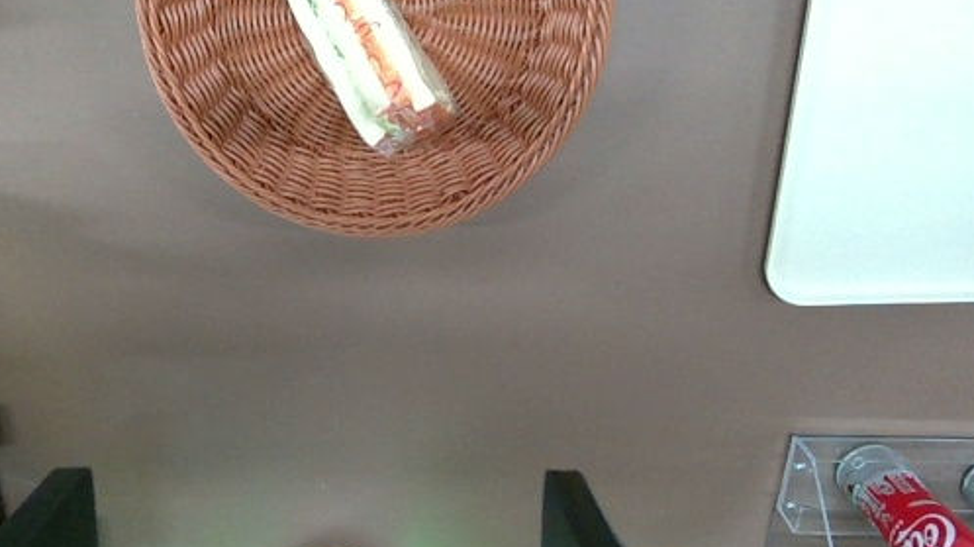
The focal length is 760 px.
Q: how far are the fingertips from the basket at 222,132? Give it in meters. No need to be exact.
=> 0.38
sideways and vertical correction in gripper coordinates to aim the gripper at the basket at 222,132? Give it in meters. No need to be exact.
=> left by 0.09, then up by 0.06
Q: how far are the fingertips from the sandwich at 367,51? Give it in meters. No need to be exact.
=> 0.31
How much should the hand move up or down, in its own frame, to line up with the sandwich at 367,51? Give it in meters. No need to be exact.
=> up by 0.11
